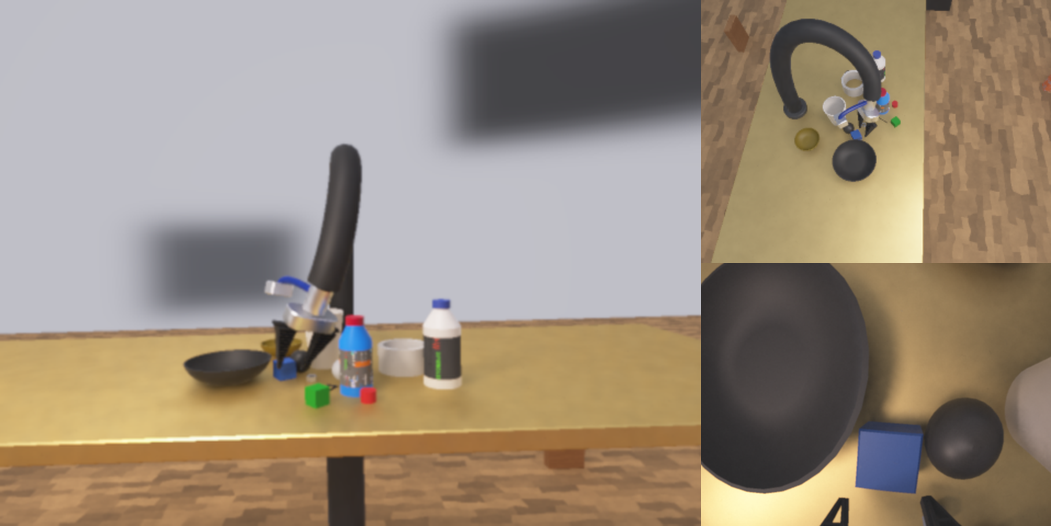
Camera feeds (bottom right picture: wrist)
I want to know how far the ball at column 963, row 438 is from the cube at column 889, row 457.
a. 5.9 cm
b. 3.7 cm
b.
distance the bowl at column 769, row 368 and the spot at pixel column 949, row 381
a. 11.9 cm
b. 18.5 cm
a.
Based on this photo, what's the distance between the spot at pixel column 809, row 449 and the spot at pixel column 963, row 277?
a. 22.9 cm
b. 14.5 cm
b.
